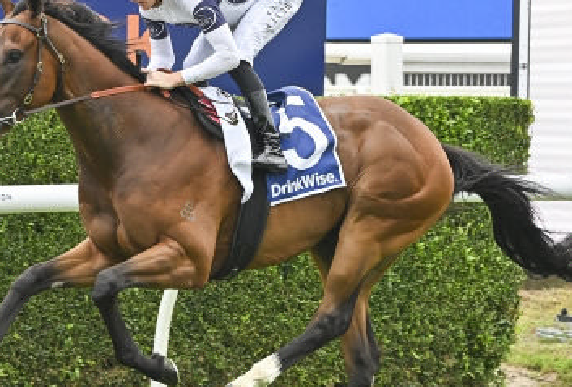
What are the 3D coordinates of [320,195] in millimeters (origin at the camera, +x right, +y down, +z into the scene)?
(123, 6, 12458)

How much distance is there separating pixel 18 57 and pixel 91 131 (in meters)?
0.44

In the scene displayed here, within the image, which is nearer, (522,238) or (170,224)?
(170,224)

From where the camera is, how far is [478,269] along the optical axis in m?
15.8

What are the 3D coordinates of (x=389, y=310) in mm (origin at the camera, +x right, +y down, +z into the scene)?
(466, 524, 15513)

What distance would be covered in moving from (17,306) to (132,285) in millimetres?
455

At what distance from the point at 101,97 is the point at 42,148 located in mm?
2611

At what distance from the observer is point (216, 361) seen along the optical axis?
14.9m

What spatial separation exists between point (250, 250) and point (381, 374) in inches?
137

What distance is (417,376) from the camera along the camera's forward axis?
51.8ft

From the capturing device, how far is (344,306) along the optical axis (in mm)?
12359

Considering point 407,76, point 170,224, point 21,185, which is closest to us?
point 170,224

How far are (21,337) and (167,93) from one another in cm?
249

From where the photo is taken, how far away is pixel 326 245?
12.9 m

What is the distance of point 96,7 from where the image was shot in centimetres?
1564

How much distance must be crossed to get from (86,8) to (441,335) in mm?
4122

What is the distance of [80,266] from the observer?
11771 mm

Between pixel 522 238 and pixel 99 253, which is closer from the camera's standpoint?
pixel 99 253

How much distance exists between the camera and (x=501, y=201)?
45.3 ft

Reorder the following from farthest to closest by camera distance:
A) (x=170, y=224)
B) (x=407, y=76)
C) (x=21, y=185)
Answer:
(x=407, y=76), (x=21, y=185), (x=170, y=224)

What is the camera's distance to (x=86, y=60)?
11832 millimetres

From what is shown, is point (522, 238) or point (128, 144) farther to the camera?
point (522, 238)

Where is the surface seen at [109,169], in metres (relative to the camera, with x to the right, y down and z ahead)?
(-0.60, -0.08, 11.70)
